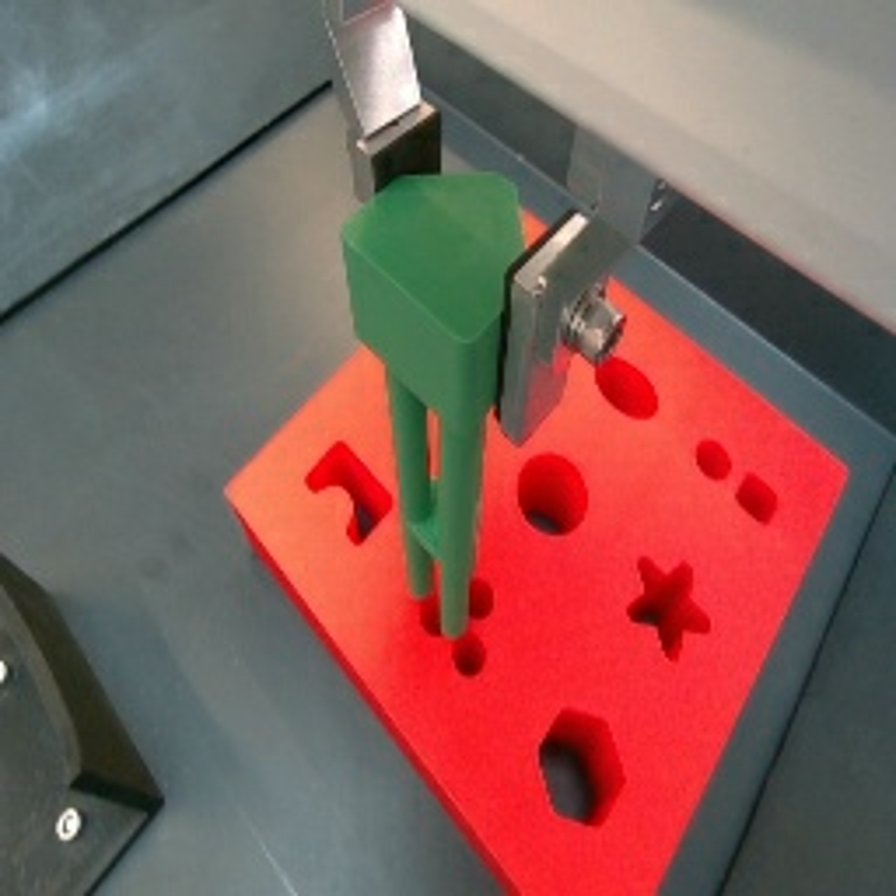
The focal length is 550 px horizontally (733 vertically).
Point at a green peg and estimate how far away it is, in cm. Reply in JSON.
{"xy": [428, 260], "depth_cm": 13.1}
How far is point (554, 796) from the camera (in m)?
0.263
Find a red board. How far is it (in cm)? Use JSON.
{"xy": [687, 516], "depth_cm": 27.1}
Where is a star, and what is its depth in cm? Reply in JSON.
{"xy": [666, 603], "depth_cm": 27.9}
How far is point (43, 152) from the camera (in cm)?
39.2
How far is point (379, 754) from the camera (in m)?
0.273
